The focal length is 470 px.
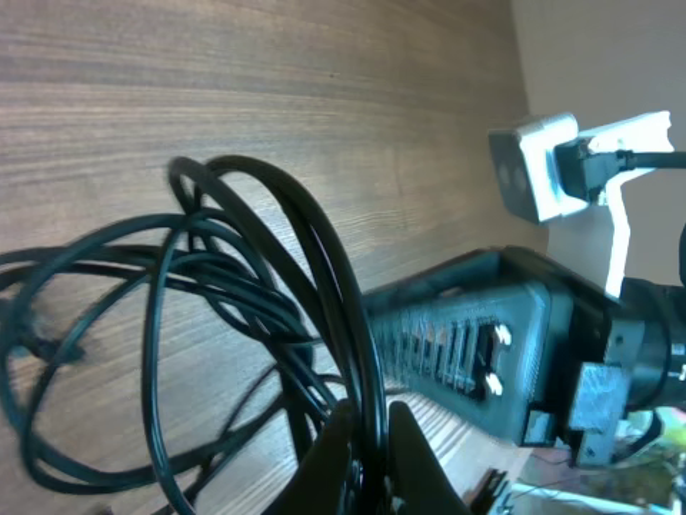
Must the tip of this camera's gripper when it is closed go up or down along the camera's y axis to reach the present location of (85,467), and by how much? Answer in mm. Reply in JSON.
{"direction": "down", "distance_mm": 77}

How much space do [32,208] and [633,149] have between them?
0.932 ft

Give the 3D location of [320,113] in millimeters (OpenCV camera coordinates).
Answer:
(-19, -129, 420)

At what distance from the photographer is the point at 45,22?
0.264 metres

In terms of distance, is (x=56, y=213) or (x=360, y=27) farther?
(x=360, y=27)

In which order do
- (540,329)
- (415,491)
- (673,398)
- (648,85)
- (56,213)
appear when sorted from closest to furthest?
(415,491)
(540,329)
(673,398)
(56,213)
(648,85)

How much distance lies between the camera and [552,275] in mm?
180

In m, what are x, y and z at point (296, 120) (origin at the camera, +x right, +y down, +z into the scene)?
(-0.039, -0.116, 0.397)

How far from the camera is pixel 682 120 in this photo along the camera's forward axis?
683mm

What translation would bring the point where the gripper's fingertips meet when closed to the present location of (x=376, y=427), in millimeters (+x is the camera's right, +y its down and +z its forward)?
(0, -4, -15)

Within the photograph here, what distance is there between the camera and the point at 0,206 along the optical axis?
242 millimetres

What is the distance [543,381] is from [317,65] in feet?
1.159

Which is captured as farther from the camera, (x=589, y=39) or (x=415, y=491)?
(x=589, y=39)

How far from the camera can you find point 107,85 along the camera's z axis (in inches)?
11.23

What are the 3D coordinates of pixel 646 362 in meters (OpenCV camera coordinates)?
(0.118, 0.041, 0.171)

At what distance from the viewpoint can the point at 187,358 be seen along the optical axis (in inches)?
12.11

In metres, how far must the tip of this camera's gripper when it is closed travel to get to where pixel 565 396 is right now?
0.099

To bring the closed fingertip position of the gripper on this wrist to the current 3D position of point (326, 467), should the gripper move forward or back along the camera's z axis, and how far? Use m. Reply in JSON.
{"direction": "back", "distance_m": 0.030}

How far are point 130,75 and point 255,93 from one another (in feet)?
0.316

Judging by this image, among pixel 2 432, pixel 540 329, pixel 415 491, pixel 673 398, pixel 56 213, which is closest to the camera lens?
pixel 415 491

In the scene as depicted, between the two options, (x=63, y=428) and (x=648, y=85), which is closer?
(x=63, y=428)

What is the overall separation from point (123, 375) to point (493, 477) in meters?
0.510

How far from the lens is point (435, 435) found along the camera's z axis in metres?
0.513

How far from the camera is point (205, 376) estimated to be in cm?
31.5

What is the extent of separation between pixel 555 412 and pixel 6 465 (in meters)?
0.255

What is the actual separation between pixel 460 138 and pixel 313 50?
0.271m

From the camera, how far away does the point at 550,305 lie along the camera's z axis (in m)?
0.157
